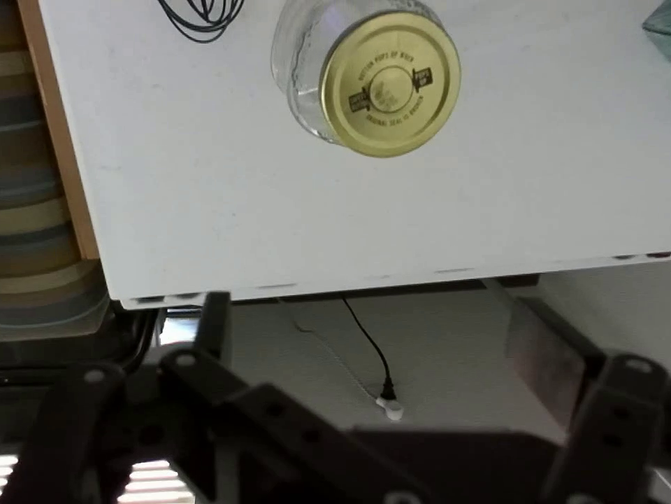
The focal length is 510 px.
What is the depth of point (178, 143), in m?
0.425
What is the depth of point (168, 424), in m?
0.113
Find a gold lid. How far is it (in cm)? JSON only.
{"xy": [392, 75], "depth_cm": 24.0}
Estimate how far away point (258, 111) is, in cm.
41.7
